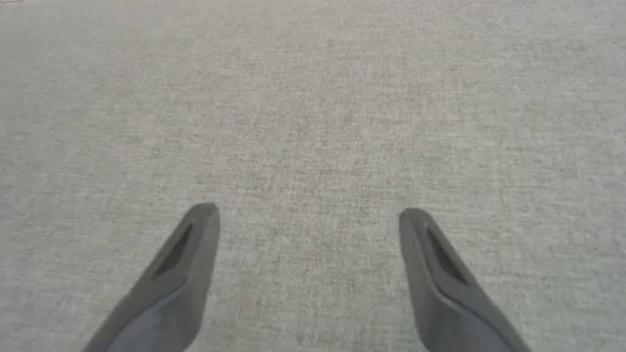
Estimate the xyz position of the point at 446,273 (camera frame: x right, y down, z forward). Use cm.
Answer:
(2.5, 1.9, 8.9)

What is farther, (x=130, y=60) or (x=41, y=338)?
(x=130, y=60)

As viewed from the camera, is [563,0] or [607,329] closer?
[607,329]

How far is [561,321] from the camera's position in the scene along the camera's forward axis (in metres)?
0.104

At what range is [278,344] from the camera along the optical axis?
10.6 cm

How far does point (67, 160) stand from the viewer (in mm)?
170

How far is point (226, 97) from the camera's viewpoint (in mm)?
188

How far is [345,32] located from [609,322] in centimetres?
15.9

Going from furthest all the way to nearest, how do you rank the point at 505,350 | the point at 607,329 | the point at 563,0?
the point at 563,0 → the point at 607,329 → the point at 505,350

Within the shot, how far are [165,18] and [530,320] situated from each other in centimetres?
24.3

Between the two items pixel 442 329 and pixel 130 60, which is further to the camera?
pixel 130 60

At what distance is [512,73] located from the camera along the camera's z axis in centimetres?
17.3

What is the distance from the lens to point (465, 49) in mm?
190

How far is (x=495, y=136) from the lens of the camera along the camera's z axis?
14.9 centimetres

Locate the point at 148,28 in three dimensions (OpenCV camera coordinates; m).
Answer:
(-0.094, -0.085, 0.255)

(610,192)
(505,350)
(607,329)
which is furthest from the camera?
(610,192)

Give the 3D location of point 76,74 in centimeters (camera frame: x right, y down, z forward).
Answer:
(-12.0, -5.1, 22.3)

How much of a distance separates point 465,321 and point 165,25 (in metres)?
0.235

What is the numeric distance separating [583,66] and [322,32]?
0.110 metres

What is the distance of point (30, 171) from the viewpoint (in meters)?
0.168

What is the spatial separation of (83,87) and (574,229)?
0.207m

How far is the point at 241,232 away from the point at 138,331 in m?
0.062

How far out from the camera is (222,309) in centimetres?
11.4
